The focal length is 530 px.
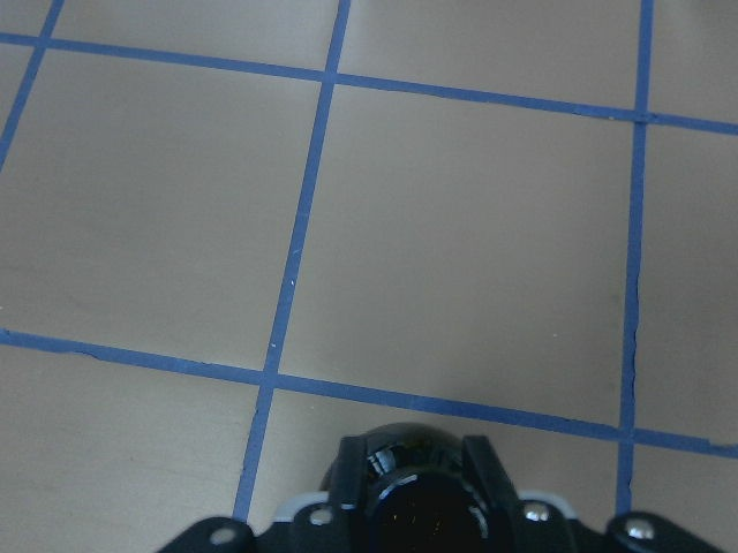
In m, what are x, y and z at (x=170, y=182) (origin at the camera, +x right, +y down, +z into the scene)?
(-0.154, -0.070, 0.403)

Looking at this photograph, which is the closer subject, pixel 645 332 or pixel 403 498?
pixel 403 498

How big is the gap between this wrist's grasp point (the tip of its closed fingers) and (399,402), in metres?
0.201

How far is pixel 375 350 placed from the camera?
1.209 feet

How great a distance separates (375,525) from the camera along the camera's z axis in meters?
0.131

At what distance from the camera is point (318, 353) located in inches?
14.52

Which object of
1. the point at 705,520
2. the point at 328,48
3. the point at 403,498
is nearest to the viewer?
the point at 403,498

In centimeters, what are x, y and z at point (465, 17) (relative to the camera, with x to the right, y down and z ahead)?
(7.5, -21.2, 43.7)

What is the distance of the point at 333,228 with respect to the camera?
392 millimetres

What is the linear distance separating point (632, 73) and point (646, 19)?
5.4cm

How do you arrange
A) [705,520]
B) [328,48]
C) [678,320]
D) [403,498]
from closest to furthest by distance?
[403,498]
[705,520]
[678,320]
[328,48]

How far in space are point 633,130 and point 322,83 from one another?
244mm

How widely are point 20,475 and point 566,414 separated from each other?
1.197ft

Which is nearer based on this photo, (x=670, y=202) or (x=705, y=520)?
(x=705, y=520)

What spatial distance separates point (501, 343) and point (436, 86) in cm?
20.7

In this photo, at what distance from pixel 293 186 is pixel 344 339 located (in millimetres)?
122

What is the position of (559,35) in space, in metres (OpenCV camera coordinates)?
(0.151, -0.195, 0.432)

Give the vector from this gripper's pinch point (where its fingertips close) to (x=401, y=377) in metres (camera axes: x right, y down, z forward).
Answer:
(0.007, 0.011, 0.203)

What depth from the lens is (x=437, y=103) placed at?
417mm

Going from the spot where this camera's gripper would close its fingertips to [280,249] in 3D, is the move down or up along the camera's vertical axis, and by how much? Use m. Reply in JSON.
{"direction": "up", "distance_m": 0.078}

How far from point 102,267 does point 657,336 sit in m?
0.397

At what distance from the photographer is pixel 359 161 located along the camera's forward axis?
406mm

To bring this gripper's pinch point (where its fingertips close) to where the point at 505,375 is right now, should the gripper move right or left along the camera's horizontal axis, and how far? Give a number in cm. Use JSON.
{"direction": "right", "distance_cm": 7.8}

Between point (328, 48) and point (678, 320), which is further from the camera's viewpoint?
point (328, 48)

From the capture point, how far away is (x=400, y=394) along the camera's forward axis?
14.19 inches

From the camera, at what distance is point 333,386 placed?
0.363m

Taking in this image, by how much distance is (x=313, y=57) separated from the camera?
430 mm
